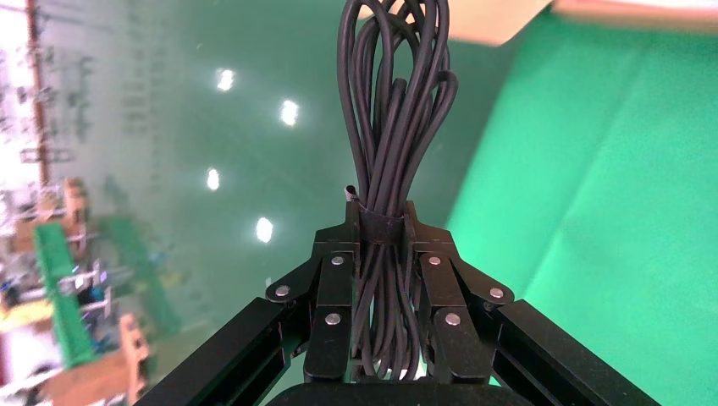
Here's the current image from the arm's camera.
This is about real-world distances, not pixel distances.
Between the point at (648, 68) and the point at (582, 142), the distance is 7.2 cm.
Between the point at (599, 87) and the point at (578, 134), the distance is 4.2 cm.
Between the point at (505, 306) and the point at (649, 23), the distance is 30.9 cm.
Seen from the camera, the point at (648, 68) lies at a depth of 30.1 cm.
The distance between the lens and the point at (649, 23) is 28.6 cm.
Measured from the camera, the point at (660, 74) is 29.8 cm away.
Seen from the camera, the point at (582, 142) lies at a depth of 34.5 cm.
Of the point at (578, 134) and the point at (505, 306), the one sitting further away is the point at (578, 134).
